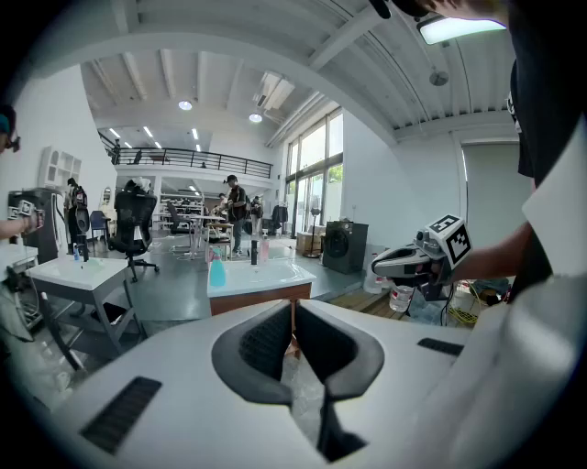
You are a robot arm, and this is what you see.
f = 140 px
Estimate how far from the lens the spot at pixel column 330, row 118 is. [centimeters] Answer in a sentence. Along the camera's viewing axis, the spot at pixel column 330, row 118 is 398 cm out.
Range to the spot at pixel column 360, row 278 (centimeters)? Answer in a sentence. The range from the camera to the spot at pixel column 360, row 278 is 213 cm.
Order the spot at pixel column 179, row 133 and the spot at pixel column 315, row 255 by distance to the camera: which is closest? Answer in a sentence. In the comparison between the spot at pixel column 179, row 133 and the spot at pixel column 315, row 255, the closer to the camera is the spot at pixel column 315, row 255.
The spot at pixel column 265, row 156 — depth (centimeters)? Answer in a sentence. The distance from the camera to the spot at pixel column 265, row 156 is 695 cm.
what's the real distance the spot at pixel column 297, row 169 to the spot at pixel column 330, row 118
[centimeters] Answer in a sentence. The direct distance between the spot at pixel column 297, row 169 and the spot at pixel column 330, row 118 works out to 241 cm.
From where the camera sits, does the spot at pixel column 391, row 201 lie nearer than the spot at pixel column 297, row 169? yes
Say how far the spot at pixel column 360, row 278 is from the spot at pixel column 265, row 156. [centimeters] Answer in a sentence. In the real scene, the spot at pixel column 360, row 278 and the spot at pixel column 265, row 156 are separated by 740 cm, point to point.
